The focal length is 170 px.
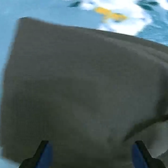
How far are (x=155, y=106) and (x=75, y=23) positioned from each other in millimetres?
135

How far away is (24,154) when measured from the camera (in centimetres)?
15.7

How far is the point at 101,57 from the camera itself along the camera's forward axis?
0.531 feet

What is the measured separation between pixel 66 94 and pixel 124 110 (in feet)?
0.199

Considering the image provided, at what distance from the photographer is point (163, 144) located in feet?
0.485

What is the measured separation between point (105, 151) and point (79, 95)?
62 millimetres

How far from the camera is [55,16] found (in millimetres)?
197

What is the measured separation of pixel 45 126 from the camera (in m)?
0.156

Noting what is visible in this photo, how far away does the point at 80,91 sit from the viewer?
15.8 centimetres

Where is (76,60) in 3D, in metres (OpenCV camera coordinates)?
(-0.007, -0.024, 0.162)

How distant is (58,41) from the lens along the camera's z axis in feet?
0.550

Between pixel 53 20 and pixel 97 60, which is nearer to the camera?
pixel 97 60

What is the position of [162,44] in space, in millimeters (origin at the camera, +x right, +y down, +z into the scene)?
(92, -48, 172)

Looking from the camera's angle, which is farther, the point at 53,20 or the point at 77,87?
the point at 53,20

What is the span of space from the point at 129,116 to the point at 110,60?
0.060m

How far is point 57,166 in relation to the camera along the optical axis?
152 millimetres

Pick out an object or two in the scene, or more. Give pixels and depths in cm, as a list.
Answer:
- dark grey trousers (92,91): 15.8 cm
